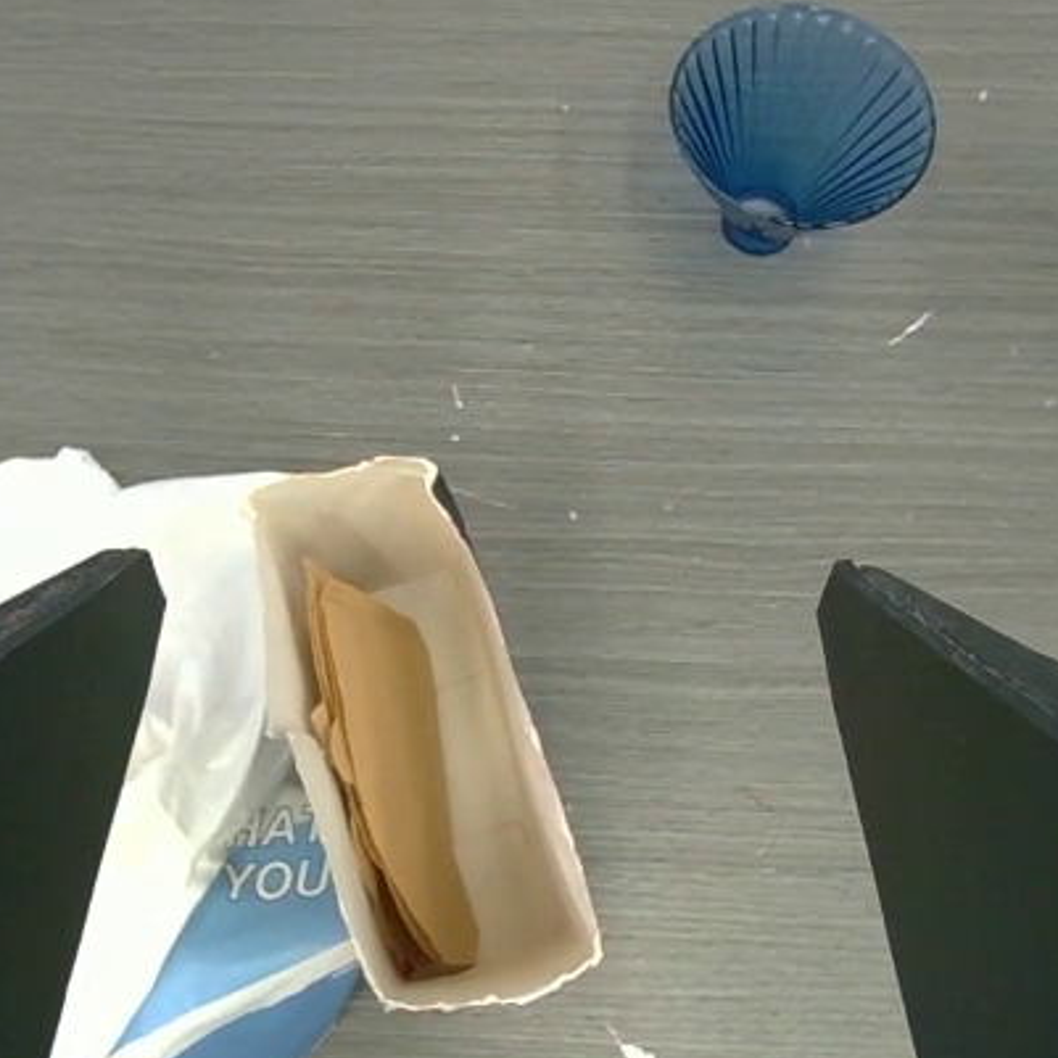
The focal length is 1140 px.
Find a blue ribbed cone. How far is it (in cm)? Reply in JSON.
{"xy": [800, 88], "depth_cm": 43.6}
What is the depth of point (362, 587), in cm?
33.1
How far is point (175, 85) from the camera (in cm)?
50.9
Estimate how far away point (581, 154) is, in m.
0.493
